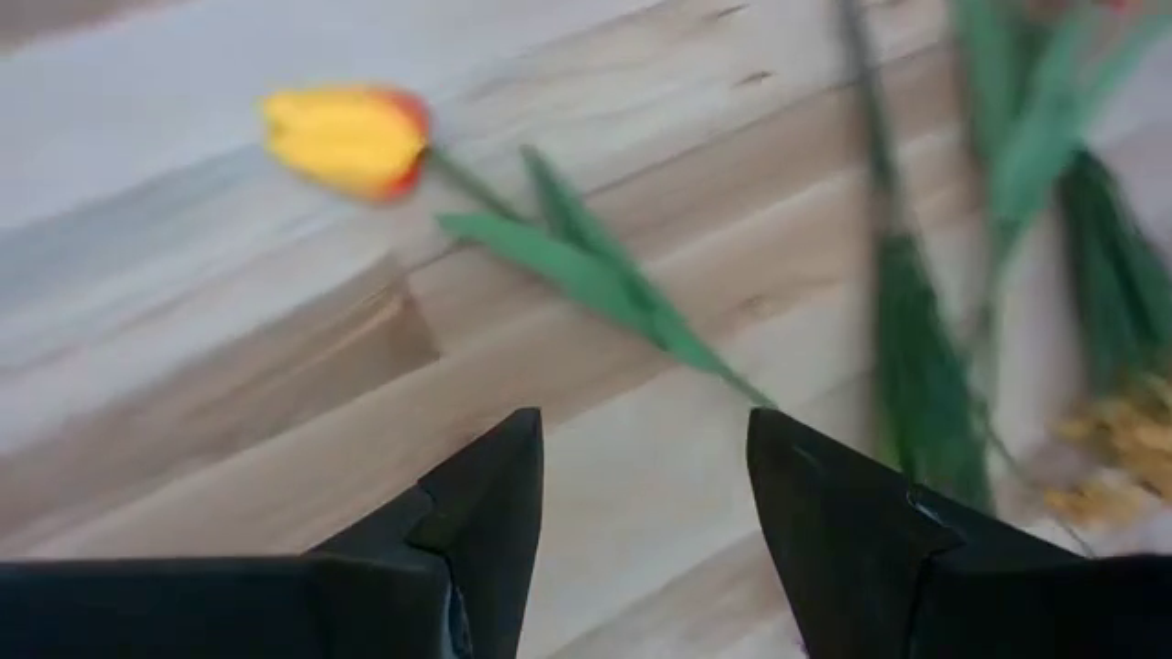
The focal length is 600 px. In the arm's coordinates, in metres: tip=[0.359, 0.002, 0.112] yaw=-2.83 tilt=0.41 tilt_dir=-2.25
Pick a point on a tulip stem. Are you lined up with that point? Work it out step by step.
Tulip stem: pixel (469, 183)
Going straight down, the gripper lands at: (510, 348)
Error right in the picture ≈ -0.014 m
Error up in the picture ≈ 0.059 m
Picture right, in the arm's axes = (cos(yaw), sin(yaw)) = (cos(-2.83), sin(-2.83)) = (-0.952, -0.307)
Picture up, in the arm's axes = (-sin(yaw), cos(yaw)) = (0.307, -0.952)
Move = error right × picture right + error up × picture up = -0.014 × (-0.952, -0.307) + 0.059 × (0.307, -0.952) = (0.031, -0.052) m
New position = tip + move = (0.359, 0.002) + (0.031, -0.052) = (0.390, -0.050) m
Distance to move = √(0.031² + (-0.052)²) = 0.061 m
Lined up (within 0.02 m)? 0.061 ≥ 0.02, so no
